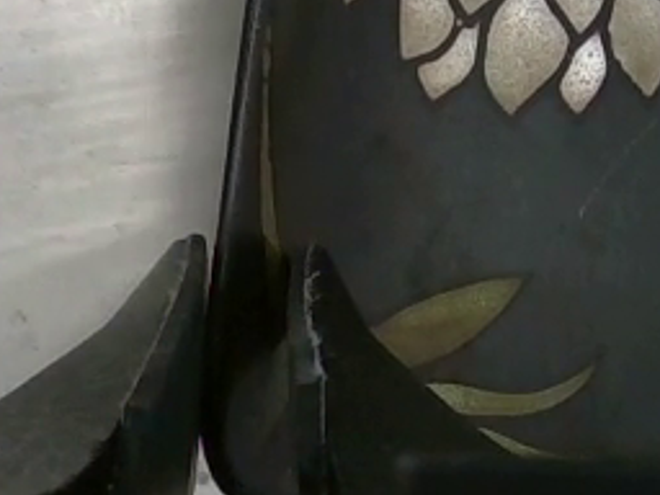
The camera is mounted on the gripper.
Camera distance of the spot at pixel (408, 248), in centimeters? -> roughly 16.5 centimeters
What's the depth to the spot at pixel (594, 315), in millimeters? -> roughly 177 millimeters
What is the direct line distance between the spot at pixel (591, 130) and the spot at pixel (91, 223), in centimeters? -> roughly 8.5 centimeters
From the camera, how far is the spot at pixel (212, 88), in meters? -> roughly 0.156 meters
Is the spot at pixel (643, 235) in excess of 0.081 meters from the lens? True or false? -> true
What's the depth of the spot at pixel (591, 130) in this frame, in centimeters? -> roughly 17.2 centimeters
